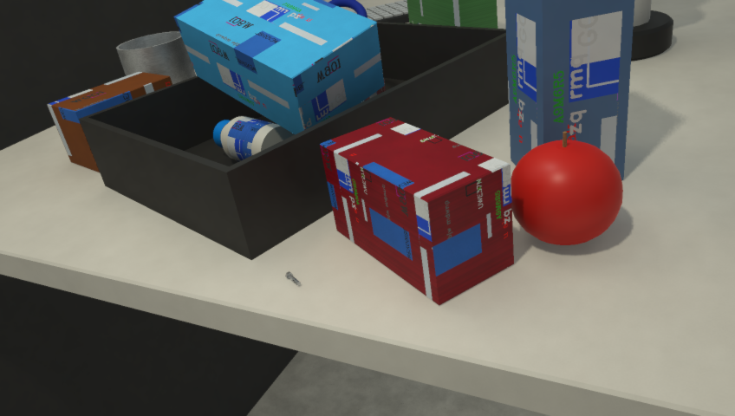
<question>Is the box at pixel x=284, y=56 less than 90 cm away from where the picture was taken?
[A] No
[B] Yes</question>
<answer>[B] Yes</answer>
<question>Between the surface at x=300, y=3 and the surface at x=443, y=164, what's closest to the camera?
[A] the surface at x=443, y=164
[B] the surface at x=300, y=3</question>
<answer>[A] the surface at x=443, y=164</answer>
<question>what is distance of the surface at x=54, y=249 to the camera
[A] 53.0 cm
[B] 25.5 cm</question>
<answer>[A] 53.0 cm</answer>
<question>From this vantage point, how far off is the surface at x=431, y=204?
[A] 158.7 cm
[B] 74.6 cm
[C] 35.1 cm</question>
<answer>[C] 35.1 cm</answer>
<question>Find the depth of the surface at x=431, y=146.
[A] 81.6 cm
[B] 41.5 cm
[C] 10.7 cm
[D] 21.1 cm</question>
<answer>[B] 41.5 cm</answer>
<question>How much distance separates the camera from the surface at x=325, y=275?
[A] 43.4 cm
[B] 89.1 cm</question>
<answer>[A] 43.4 cm</answer>
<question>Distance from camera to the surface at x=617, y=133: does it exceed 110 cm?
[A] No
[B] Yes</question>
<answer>[A] No</answer>
